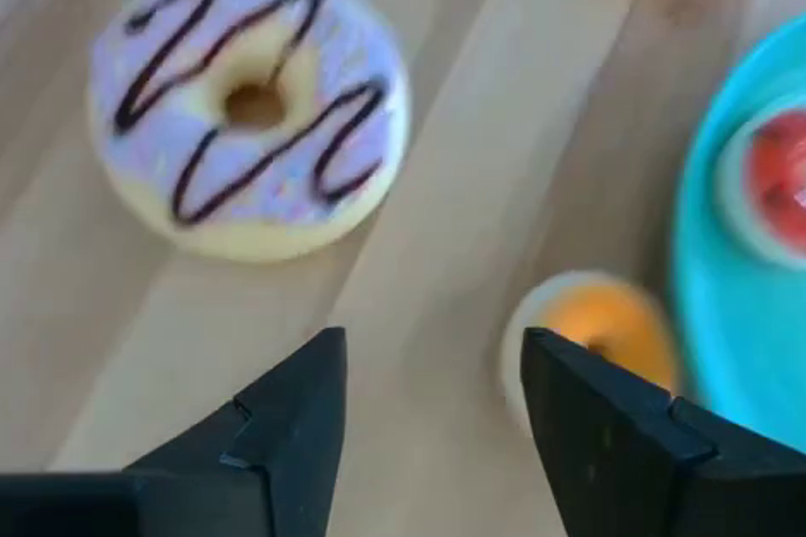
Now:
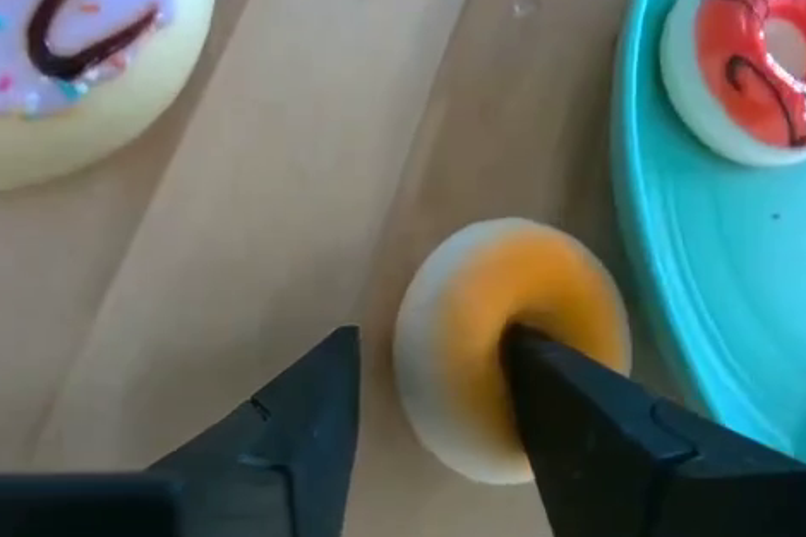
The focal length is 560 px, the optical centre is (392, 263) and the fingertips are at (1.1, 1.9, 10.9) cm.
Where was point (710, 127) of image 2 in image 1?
[753, 237]
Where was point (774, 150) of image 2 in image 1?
out of view
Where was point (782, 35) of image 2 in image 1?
out of view
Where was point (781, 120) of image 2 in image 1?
out of view
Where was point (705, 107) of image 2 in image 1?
[750, 221]
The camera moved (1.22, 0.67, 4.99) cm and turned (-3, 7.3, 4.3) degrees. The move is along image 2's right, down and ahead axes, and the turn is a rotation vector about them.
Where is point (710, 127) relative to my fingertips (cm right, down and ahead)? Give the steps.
Match in image 1: (753, 237)
Lens distortion: small
Corrected for the turn = (753, 237) rotated by (3, -7.3, -4.3) degrees = (657, 188)
Disparity in y = 188 - 127 = 61 px
Pixels from centre = 188 - 263 = -75 px
Depth = (focal length * move down - pixels from centre * move ahead) / disparity = (560 * 0.67 - (-75) * 4.99) / 61 = (375.2 - (-374.25)) / 61 = 749.45 / 61 = 12.3 cm
Right of the camera = (x - centre x) * depth / focal length = (710 - 392) * 12.3 / 560 = 7.0 cm
Down from the camera = (y - centre y) * depth / focal length = (127 - 263) * 12.3 / 560 = -3.0 cm
Offset = (right, down, depth) - fingertips = (7.0, -3.0, 12.3) - (1.1, 1.9, 10.9) = (5.9, -4.9, 1.4) cm
Between the fingers? no
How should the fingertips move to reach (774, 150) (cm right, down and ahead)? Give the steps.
Match in image 1: out of view, so can't triangulate
Depth ≈ 12.2 cm
Right of the camera = (x - centre x) * depth / focal length = (774 - 392) * 12.2 / 560 = 8.3 cm
Down from the camera = (y - centre y) * depth / focal length = (150 - 263) * 12.2 / 560 = -2.5 cm
Offset = (right, down, depth) - fingertips = (8.3, -2.5, 12.2) - (1.1, 1.9, 10.9) = (7.2, -4.4, 1.3) cm
Between the fingers? no
